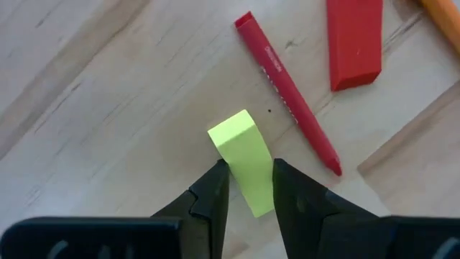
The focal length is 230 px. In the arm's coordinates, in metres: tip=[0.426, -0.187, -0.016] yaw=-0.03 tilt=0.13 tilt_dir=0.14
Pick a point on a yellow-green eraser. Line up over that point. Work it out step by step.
Yellow-green eraser: pixel (243, 155)
Going straight down, the gripper lands at: (253, 172)
Gap right in the image ~ -0.007 m
Gap up in the image ~ 0.016 m
Image right, in the arm's axes = (cos(yaw), sin(yaw)) = (cos(-0.03), sin(-0.03)) = (1.000, -0.030)
Image up, in the arm's axes = (-sin(yaw), cos(yaw)) = (0.030, 1.000)
Move = gap right * image right + gap up * image up = -0.007 * (1.000, -0.030) + 0.016 * (0.030, 1.000) = (-0.007, 0.016) m
Target = tip + move = (0.426, -0.187) + (-0.007, 0.016) = (0.419, -0.171) m
Distance to move = sqrt((-0.007)**2 + 0.016**2) = 0.017 m
Lined up already (within 0.02 m)? 0.017 < 0.02, so yes
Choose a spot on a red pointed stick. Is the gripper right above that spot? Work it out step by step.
Red pointed stick: pixel (288, 93)
Going straight down, the gripper lands at: (253, 172)
Gap right in the image ~ 0.011 m
Gap up in the image ~ 0.038 m
Image right, in the arm's axes = (cos(yaw), sin(yaw)) = (cos(-0.03), sin(-0.03)) = (1.000, -0.030)
Image up, in the arm's axes = (-sin(yaw), cos(yaw)) = (0.030, 1.000)
Move = gap right * image right + gap up * image up = 0.011 * (1.000, -0.030) + 0.038 * (0.030, 1.000) = (0.012, 0.038) m
Target = tip + move = (0.426, -0.187) + (0.012, 0.038) = (0.438, -0.149) m
Distance to move = sqrt(0.012**2 + 0.038**2) = 0.040 m
Lined up (within 0.02 m)? 0.040 >= 0.02, so no
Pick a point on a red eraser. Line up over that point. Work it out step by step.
Red eraser: pixel (353, 43)
Going straight down, the gripper lands at: (253, 172)
Gap right in the image ~ 0.034 m
Gap up in the image ~ 0.056 m
Image right, in the arm's axes = (cos(yaw), sin(yaw)) = (cos(-0.03), sin(-0.03)) = (1.000, -0.030)
Image up, in the arm's axes = (-sin(yaw), cos(yaw)) = (0.030, 1.000)
Move = gap right * image right + gap up * image up = 0.034 * (1.000, -0.030) + 0.056 * (0.030, 1.000) = (0.036, 0.055) m
Target = tip + move = (0.426, -0.187) + (0.036, 0.055) = (0.462, -0.132) m
Distance to move = sqrt(0.036**2 + 0.055**2) = 0.066 m
Lined up already (within 0.02 m)? 0.066 >= 0.02, so no
